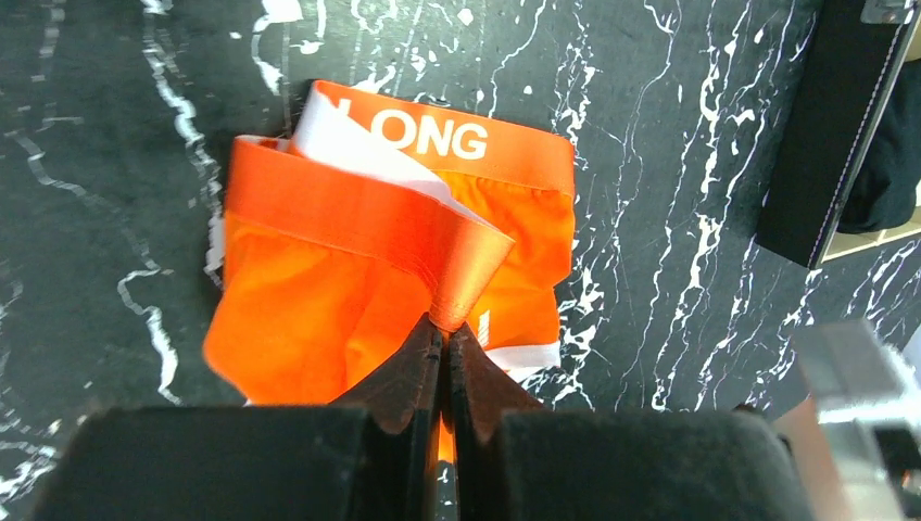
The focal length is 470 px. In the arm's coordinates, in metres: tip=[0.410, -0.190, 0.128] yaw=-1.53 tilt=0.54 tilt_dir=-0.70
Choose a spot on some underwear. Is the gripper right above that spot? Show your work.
Underwear: pixel (398, 216)
Where the gripper would land: (366, 206)
Gap right in the image ≈ -0.001 m
Gap up in the image ≈ 0.018 m, ignoring height (the point only appears below the landing spot because of the viewpoint)
Image right, in the arm's axes = (cos(yaw), sin(yaw)) = (cos(-1.53), sin(-1.53)) = (0.041, -0.999)
Image up, in the arm's axes = (-sin(yaw), cos(yaw)) = (0.999, 0.041)
Move = gap right × image right + gap up × image up = -0.001 × (0.041, -0.999) + 0.018 × (0.999, 0.041) = (0.018, 0.002) m
Target = tip + move = (0.410, -0.190) + (0.018, 0.002) = (0.428, -0.188) m
Length of the move = √(0.018² + 0.002²) = 0.018 m
Lined up (within 0.02 m)? 0.018 < 0.02, so yes
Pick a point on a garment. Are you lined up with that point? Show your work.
Garment: pixel (881, 203)
Where the gripper would land: (366, 206)
Gap right in the image ≈ 0.305 m
Gap up in the image ≈ -0.014 m
Image right, in the arm's axes = (cos(yaw), sin(yaw)) = (cos(-1.53), sin(-1.53)) = (0.041, -0.999)
Image up, in the arm's axes = (-sin(yaw), cos(yaw)) = (0.999, 0.041)
Move = gap right × image right + gap up × image up = 0.305 × (0.041, -0.999) + (-0.014) × (0.999, 0.041) = (-0.001, -0.305) m
Target = tip + move = (0.410, -0.190) + (-0.001, -0.305) = (0.409, -0.495) m
Length of the move = √((-0.001)² + (-0.305)²) = 0.305 m
Lined up (within 0.02 m)? 0.305 ≥ 0.02, so no
